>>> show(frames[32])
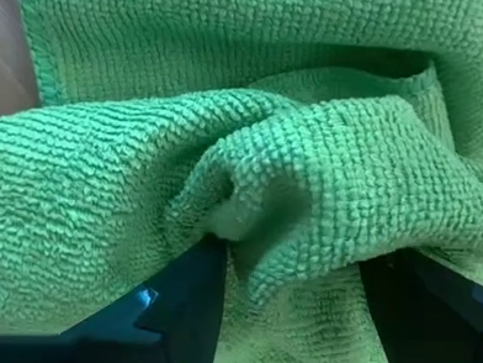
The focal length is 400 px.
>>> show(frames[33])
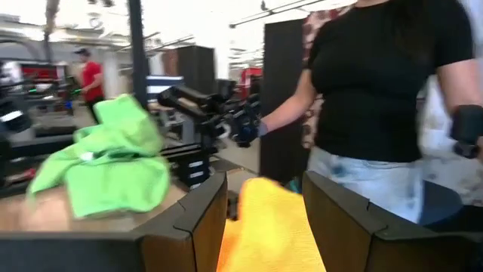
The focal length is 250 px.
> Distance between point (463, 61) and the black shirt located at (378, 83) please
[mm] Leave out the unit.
173
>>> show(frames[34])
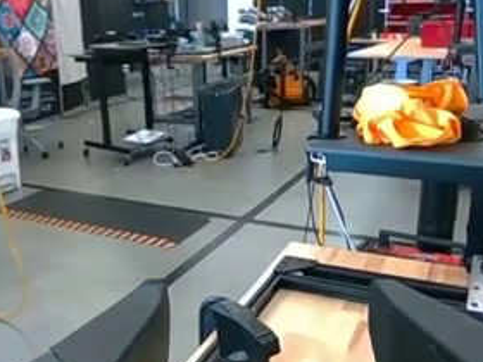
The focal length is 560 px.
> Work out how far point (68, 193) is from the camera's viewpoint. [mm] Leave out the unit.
4082
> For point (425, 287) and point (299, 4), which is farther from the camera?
point (299, 4)
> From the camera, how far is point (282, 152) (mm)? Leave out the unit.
5026
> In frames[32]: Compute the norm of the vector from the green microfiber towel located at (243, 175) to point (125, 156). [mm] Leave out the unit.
26
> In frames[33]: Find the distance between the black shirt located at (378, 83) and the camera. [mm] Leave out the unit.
602
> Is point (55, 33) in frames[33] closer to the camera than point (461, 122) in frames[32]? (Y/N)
N
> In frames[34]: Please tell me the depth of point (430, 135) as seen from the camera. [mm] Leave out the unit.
1156
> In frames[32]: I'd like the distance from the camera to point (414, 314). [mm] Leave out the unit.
76
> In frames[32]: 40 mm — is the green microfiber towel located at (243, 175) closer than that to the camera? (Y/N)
N
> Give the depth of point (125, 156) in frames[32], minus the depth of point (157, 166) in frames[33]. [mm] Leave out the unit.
-383
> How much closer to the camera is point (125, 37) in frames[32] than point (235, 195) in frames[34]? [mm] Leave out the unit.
3909
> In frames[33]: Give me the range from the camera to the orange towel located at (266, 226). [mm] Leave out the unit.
192
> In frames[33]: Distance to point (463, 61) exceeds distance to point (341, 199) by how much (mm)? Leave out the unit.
464
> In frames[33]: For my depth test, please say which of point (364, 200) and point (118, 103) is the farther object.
point (118, 103)
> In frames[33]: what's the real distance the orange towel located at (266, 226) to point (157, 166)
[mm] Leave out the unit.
334
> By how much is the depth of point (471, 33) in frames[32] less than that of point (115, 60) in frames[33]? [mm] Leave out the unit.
4950
